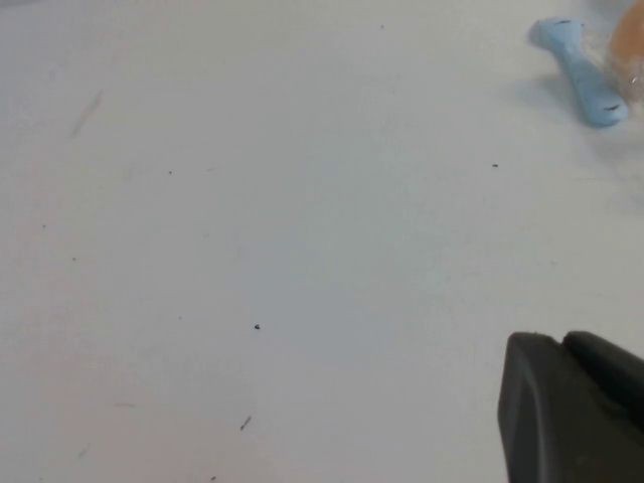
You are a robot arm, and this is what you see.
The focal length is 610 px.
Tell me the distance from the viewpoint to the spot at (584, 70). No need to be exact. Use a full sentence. The range from the camera to the spot at (584, 70) is 16 inches.
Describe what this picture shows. A mostly bare, pale surface with dark specks and faint reddish marks has a light blue object and part of an orange-tan item at the top right, and a dark gripper part at the bottom right.
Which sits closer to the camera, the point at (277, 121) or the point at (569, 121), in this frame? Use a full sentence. Of the point at (569, 121) and the point at (277, 121), the one nearer the lens is the point at (569, 121).
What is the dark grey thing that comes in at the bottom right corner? Part of the gripper
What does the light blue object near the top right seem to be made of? It seems to be made of plastic.
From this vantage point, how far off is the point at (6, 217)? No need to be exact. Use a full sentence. The camera is separated from the point at (6, 217) by 16 inches.
